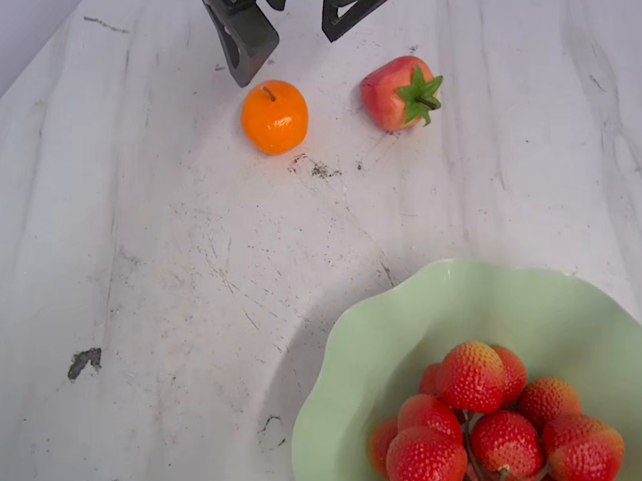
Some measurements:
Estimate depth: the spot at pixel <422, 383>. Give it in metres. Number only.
0.279
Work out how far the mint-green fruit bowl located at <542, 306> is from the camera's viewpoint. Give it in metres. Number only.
0.275
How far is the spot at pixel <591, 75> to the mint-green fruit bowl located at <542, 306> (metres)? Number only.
0.238
